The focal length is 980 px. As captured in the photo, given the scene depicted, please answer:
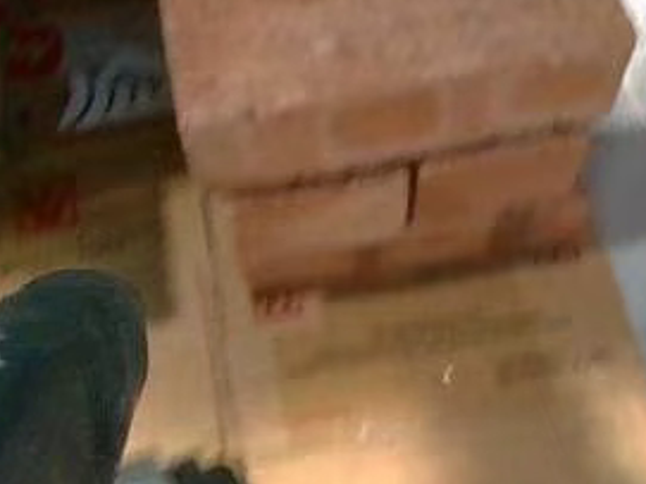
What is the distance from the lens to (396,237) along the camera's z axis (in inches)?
20.52

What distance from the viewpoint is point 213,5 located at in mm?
433

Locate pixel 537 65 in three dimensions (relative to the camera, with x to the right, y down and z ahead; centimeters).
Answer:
(9.3, -7.6, 41.5)

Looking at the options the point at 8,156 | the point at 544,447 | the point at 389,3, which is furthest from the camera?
the point at 8,156

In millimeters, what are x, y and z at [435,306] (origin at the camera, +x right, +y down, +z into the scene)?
(66, 38, 567)

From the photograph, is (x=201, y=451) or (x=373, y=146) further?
(x=201, y=451)

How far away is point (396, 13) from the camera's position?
0.42m

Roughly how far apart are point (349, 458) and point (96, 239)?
0.21 metres

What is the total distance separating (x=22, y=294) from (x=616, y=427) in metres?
0.49

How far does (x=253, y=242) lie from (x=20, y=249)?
181 mm

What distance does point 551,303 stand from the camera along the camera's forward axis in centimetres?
56.3

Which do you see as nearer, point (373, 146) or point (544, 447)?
point (373, 146)

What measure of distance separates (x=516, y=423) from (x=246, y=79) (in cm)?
25.0

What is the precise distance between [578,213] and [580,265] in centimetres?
4.7

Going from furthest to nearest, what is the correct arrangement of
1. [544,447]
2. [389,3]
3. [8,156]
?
[8,156] > [544,447] > [389,3]

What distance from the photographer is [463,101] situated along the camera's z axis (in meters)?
0.43

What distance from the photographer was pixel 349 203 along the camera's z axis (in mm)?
478

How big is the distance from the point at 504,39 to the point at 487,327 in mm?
199

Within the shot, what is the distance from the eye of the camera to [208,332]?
570 millimetres

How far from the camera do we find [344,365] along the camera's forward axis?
0.55 m

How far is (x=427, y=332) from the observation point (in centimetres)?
55.9

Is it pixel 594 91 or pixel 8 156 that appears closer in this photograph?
pixel 594 91

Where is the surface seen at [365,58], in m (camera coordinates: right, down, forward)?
(0.019, -0.078, 0.416)
